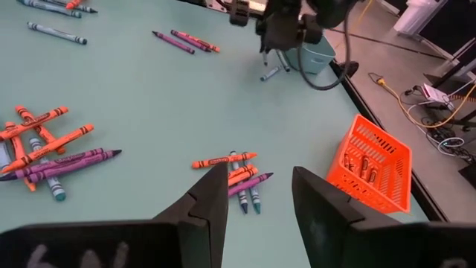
The left/right displacement of the orange crayon at column 85, row 129 relative to the tool tip is 19.2 centimetres left.
The three-part move needed to put the fingertips on the blue-grey crayon at column 56, row 189 is 19.2 centimetres left, 7.7 centimetres down and 10.6 centimetres forward.
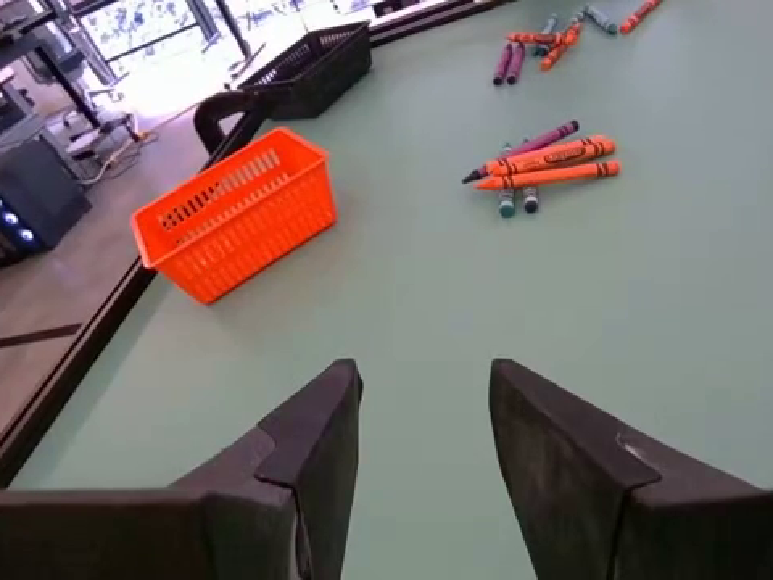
The left/right displacement of the orange crayon at column 607, row 168 relative to the tool tip is 14.1 centimetres right.
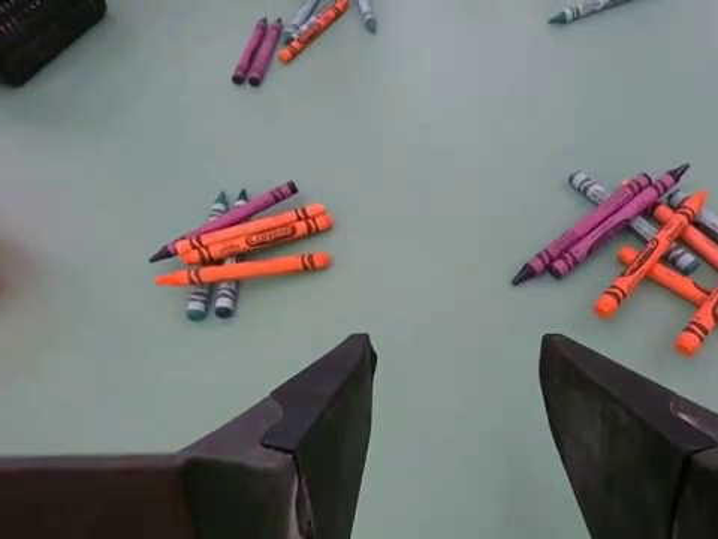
The left/right displacement of the purple-pink crayon at column 284, row 189 relative to the tool tip is 8.8 centimetres left.
